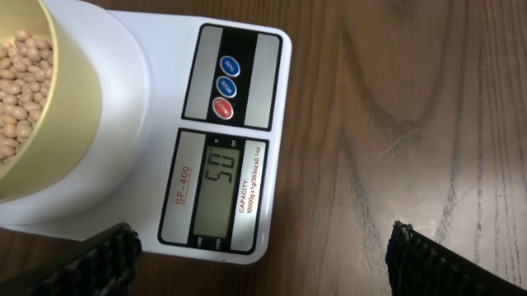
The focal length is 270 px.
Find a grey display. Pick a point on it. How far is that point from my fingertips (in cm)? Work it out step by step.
Where the fingertips would meet: at (262, 242), depth ≈ 9.5 cm
Grey display: at (222, 159), depth ≈ 16.1 cm
Forward = object depth − fingertip depth = 16.1 − 9.5 = 6.6 cm
Right of the fingertips ≈ -2.5 cm
Down from the fingertips ≈ -2.7 cm
Total distance = √(forward² + right² + down²) = √(6.6² + (-2.5)² + (-2.7)²) = 7.6 cm
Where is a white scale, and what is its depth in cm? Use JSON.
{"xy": [173, 175], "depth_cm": 15.8}
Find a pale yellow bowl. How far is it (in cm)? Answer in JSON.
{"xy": [55, 147], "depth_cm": 11.5}
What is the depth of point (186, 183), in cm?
15.7
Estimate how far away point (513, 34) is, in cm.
18.5
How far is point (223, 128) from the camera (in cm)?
16.5
